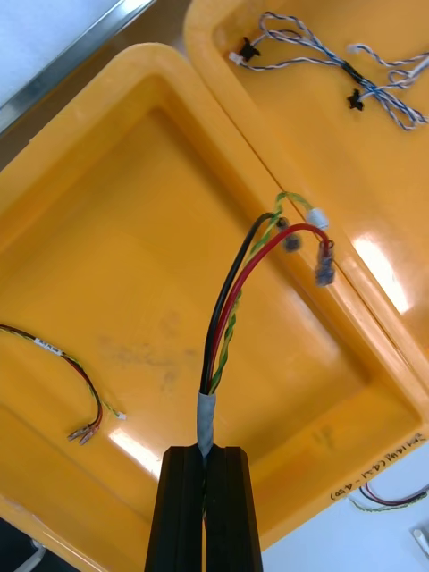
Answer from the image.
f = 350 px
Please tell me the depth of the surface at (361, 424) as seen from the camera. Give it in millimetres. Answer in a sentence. Measured from the camera, the surface at (361, 424) is 305 mm away.
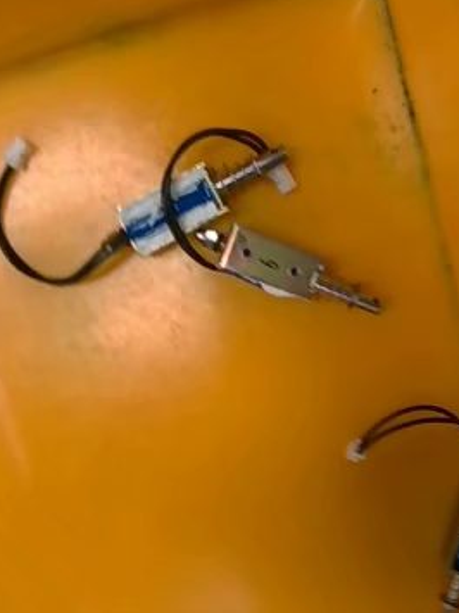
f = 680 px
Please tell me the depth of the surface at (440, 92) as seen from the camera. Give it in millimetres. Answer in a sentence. Measured from the camera, the surface at (440, 92) is 192 mm away.
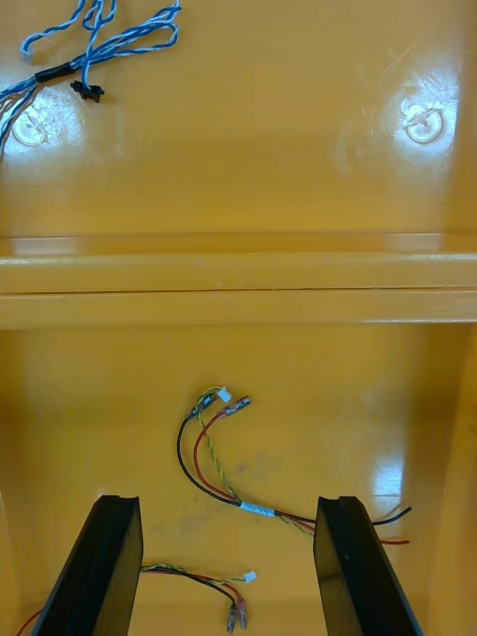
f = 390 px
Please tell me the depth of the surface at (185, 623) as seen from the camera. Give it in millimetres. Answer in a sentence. Measured from the camera, the surface at (185, 623) is 288 mm away.
